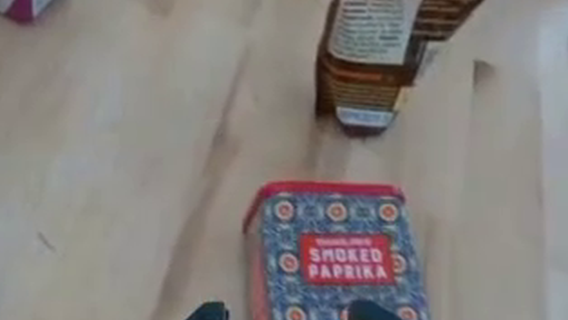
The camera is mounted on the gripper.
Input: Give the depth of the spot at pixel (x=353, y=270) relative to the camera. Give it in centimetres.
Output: Looks like 23 cm.
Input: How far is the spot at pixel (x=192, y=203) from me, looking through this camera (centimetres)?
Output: Roughly 28 cm.
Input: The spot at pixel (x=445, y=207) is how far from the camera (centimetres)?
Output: It's about 32 cm away.
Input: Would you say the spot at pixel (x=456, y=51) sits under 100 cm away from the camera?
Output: yes
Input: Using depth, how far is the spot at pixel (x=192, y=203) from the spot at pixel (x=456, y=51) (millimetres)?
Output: Close to 213 mm.
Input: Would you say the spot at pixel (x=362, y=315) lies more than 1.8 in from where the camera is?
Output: yes
